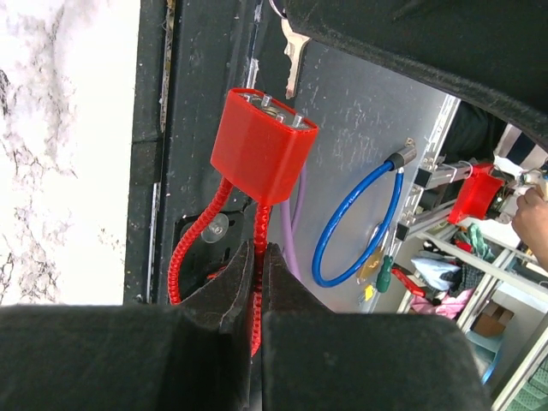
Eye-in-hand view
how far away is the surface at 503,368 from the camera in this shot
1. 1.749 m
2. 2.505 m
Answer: 1.
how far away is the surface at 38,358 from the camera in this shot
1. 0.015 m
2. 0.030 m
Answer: 2.
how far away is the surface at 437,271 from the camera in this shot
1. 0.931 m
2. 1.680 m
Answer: 2.
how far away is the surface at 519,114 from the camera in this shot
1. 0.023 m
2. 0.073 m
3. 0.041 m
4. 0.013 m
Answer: 2.
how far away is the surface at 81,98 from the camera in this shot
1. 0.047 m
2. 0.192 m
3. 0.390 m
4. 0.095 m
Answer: 2.
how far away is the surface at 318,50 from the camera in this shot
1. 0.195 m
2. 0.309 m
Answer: 2.
